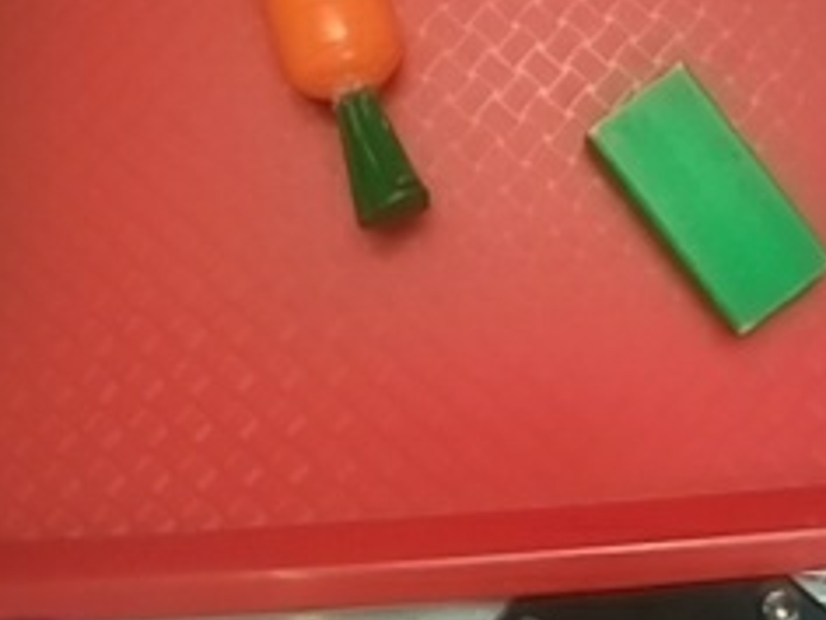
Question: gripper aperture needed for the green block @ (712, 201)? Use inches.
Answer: 1.2

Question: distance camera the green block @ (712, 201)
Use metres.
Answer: 0.280

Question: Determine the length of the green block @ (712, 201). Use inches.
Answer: 2.5

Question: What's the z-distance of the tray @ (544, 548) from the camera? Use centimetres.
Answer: 26.8

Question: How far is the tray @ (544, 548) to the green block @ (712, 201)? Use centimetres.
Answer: 9.2

